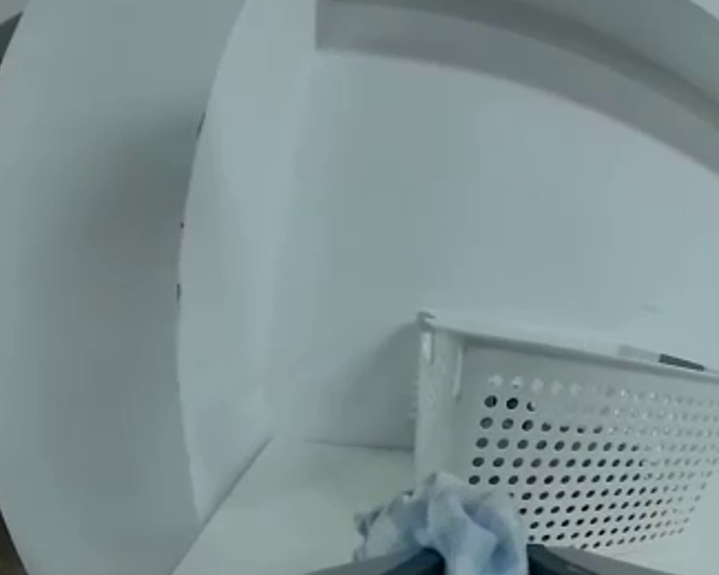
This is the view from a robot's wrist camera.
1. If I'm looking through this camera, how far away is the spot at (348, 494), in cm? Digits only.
33.7
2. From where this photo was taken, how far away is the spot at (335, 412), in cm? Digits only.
45.8
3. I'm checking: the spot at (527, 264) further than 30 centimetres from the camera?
Yes.
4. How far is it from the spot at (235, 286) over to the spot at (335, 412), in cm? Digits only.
21.2
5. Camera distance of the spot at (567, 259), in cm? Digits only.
42.4
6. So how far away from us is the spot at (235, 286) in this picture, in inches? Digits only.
15.1
